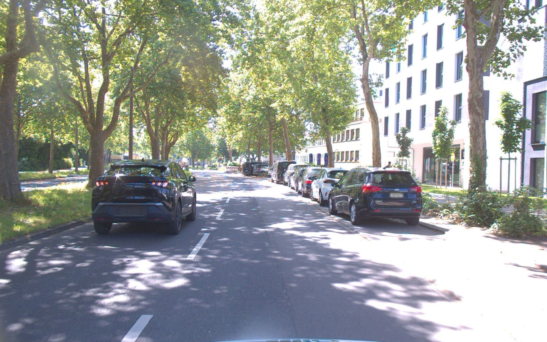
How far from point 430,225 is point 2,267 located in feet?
30.8

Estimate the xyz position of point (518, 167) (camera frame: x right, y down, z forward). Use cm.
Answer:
(1435, -5, 2751)

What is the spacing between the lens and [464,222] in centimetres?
1175

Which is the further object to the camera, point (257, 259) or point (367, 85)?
point (367, 85)

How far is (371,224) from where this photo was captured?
473 inches

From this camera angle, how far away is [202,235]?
32.2ft

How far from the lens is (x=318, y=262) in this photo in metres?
7.08

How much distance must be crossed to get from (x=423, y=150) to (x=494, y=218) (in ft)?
127

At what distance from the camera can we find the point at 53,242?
8.68 m

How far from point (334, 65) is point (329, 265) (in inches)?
799

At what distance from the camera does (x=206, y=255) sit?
25.2 ft

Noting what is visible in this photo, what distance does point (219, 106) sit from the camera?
63.6m

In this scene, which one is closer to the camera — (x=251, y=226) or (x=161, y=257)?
(x=161, y=257)

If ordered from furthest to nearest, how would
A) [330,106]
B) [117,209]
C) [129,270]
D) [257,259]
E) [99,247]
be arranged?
[330,106] → [117,209] → [99,247] → [257,259] → [129,270]

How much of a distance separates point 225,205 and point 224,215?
3.80 m

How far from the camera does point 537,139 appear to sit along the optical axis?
2664 cm

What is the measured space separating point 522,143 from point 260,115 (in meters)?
41.1

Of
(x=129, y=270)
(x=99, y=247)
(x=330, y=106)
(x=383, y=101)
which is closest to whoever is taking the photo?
(x=129, y=270)

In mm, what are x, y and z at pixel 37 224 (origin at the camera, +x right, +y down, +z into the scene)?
(-5299, 1182, 10145)

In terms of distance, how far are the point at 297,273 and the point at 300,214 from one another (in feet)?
25.9

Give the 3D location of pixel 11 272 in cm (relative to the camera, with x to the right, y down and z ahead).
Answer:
(-364, 136, 628)

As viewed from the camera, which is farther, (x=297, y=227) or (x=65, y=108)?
(x=65, y=108)

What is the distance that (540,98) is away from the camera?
26889 mm
